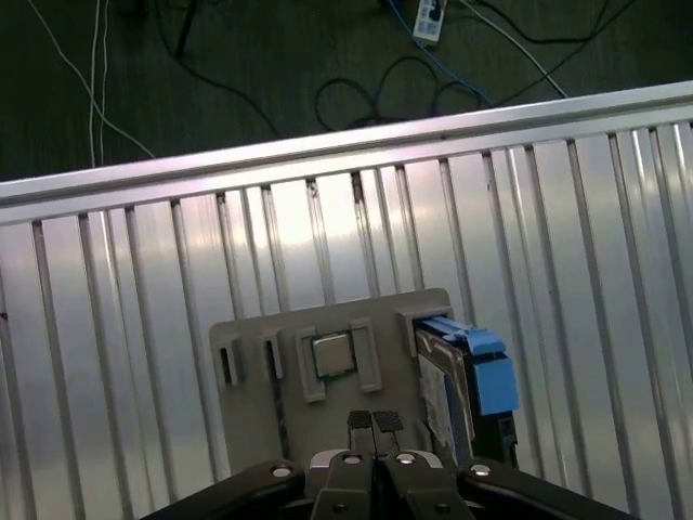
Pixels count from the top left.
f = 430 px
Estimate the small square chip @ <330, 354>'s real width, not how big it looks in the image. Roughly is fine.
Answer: around 3 centimeters
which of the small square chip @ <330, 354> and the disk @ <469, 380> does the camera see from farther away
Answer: the small square chip
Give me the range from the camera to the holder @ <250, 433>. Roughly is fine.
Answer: around 36 centimeters
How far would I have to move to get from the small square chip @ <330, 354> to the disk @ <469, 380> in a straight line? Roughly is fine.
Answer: around 15 centimeters
